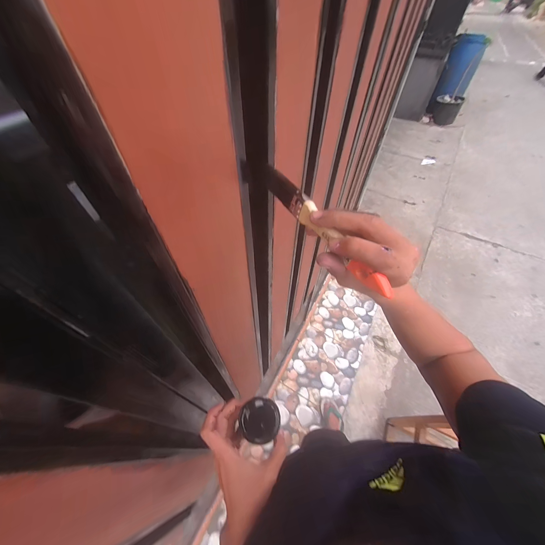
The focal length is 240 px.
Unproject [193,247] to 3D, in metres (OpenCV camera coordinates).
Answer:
(-0.070, -0.022, 0.210)

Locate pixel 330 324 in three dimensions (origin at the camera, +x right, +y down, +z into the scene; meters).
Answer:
(0.391, 0.351, 1.598)

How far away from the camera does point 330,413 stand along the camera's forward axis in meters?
1.286

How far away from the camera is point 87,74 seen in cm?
9.7

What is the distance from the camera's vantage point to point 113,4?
96 millimetres

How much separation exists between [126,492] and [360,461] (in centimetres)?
42.3

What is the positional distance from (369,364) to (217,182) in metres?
1.585

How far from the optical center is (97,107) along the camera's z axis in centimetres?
10.4

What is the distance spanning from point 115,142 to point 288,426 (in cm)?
140.2

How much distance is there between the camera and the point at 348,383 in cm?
140.3

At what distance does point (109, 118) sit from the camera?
109 mm

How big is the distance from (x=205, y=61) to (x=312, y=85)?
0.187m

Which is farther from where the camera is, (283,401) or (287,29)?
(283,401)

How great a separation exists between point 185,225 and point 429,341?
12.94 inches

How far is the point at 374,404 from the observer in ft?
4.421

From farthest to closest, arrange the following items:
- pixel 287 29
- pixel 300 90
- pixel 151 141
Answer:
pixel 300 90, pixel 287 29, pixel 151 141

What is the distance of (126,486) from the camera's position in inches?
16.21

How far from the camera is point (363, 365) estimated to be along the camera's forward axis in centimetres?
147.3

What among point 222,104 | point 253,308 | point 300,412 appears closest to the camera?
point 222,104

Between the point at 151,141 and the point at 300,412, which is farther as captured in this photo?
the point at 300,412

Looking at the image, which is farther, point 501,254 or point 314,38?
point 501,254

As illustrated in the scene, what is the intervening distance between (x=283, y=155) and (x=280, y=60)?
0.103m

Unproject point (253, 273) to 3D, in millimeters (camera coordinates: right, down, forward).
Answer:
(-29, 1, 354)
